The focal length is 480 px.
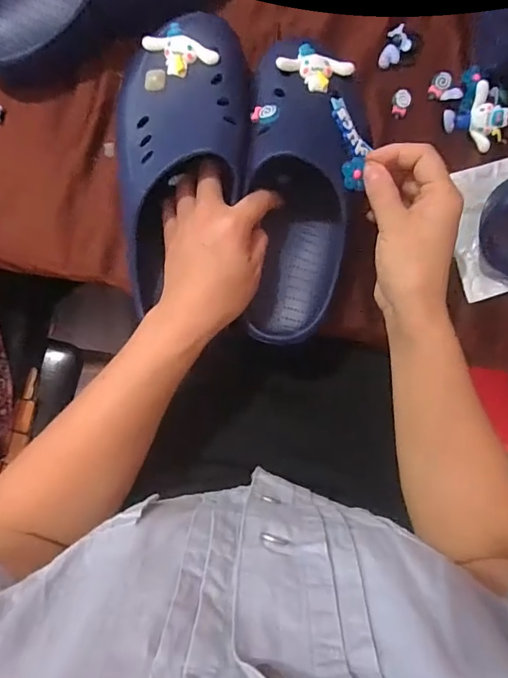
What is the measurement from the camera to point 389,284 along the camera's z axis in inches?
13.94

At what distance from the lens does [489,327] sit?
43.6cm

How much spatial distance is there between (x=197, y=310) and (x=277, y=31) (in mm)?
289

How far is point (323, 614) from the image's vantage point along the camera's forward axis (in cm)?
22.1

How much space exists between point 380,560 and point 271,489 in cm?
12.1

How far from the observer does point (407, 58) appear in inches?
17.30

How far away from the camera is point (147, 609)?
0.688ft

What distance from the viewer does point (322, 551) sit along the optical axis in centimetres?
25.6

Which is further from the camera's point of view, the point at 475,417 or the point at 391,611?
the point at 475,417

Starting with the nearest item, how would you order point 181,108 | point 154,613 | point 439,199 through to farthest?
point 154,613
point 439,199
point 181,108

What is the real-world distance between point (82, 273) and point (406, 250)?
0.29 meters

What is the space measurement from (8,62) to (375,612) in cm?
50.4

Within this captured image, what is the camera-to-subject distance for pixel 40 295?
23.71 inches

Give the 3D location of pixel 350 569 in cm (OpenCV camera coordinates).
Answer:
(5.0, 11.9, 24.5)

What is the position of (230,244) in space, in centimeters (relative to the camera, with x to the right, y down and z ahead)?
(-1.8, -7.1, 35.6)

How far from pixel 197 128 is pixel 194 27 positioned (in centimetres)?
9.3

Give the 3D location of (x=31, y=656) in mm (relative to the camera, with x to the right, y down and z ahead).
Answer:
(-90, 129, 193)

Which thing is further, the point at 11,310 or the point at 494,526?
the point at 11,310

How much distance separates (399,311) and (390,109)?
0.21 meters

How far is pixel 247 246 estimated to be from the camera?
0.37m

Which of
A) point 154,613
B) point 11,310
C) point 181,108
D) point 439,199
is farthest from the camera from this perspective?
point 11,310

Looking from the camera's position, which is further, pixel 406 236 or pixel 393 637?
pixel 406 236

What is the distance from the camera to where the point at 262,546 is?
0.26 meters
